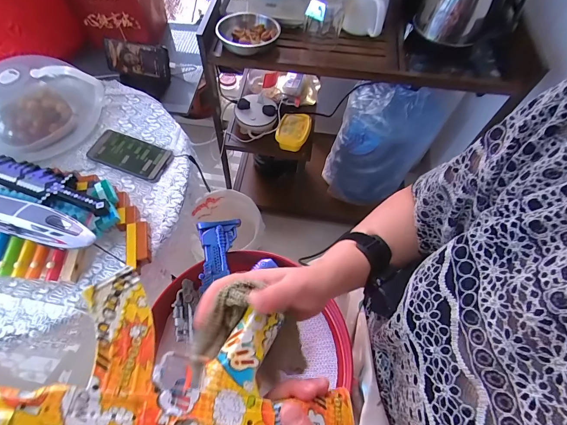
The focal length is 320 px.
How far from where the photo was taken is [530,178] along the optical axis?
234mm

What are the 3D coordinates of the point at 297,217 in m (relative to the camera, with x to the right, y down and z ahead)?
(0.044, 0.017, 1.110)

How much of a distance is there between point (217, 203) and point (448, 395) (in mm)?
828

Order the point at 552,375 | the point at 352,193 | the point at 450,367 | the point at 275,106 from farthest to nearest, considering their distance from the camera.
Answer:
the point at 352,193
the point at 275,106
the point at 450,367
the point at 552,375

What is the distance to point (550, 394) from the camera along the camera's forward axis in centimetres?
19.6

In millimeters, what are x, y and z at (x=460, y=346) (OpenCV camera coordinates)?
(129, 98, 246)

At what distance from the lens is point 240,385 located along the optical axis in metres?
0.246

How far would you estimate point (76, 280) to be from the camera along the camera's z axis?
0.465 metres

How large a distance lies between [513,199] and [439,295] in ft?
0.303

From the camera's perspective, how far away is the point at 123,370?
0.706ft

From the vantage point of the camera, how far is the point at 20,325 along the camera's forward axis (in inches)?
16.84

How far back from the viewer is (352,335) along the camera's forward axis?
1.556 ft

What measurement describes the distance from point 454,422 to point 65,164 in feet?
2.196

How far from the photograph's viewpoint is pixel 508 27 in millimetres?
566

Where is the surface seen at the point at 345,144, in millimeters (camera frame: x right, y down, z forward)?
(173, -194, 926)

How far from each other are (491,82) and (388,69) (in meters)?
0.168

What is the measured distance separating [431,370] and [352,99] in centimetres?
70.1

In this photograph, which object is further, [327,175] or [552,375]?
[327,175]

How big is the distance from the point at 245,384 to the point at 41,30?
84.3 centimetres

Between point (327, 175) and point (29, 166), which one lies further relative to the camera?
point (327, 175)

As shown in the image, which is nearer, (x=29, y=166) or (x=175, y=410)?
(x=175, y=410)

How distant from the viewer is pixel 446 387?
0.829 ft

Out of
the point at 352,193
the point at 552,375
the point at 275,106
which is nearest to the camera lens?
the point at 552,375
